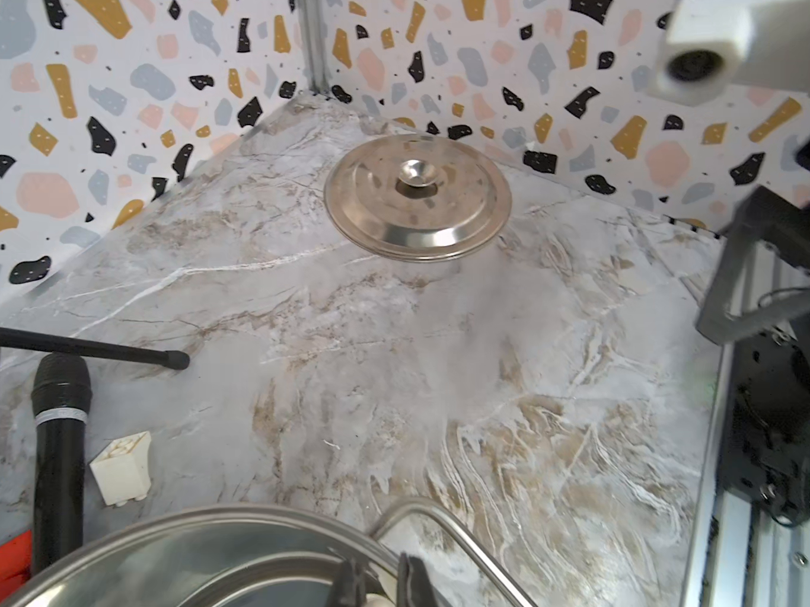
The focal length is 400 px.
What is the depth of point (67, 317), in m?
0.451
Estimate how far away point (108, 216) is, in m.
0.541
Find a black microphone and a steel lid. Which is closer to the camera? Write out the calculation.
Black microphone: at (60, 395), depth ≈ 35.9 cm
Steel lid: at (416, 195), depth ≈ 54.9 cm
Comparison: 35.9 < 54.9
Answer: black microphone
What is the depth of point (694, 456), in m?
0.380
